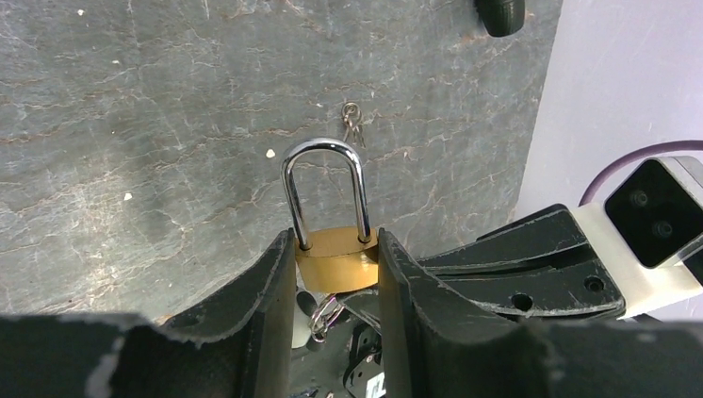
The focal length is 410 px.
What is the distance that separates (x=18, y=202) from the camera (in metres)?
0.19

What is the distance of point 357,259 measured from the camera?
0.15 meters

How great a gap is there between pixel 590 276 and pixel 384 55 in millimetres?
238

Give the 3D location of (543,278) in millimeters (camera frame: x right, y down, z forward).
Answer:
(87, 36, 188)

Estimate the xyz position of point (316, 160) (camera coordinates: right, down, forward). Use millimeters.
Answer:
(-28, -30, 322)

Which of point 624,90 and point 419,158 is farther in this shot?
point 624,90

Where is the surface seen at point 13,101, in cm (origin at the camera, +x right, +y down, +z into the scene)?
(-15.6, -4.5, 18.3)

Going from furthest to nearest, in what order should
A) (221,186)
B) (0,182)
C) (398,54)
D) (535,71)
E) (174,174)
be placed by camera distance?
(535,71), (398,54), (221,186), (174,174), (0,182)

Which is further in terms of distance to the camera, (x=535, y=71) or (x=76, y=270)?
(x=535, y=71)

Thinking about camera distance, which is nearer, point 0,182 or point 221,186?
point 0,182

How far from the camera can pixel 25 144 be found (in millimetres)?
190

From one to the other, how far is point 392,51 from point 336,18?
7.0 centimetres

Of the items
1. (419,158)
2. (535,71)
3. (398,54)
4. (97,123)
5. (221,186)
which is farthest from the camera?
(535,71)

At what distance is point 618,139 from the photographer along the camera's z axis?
0.58 meters

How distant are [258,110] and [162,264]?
0.12m

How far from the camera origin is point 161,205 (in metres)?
0.24

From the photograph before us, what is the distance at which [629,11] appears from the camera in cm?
55.4

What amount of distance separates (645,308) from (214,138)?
0.25m

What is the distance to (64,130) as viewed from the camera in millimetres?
199

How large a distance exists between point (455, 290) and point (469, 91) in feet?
1.08

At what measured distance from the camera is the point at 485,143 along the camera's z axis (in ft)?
1.68

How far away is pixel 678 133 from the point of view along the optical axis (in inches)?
20.99

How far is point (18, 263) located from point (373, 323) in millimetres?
179
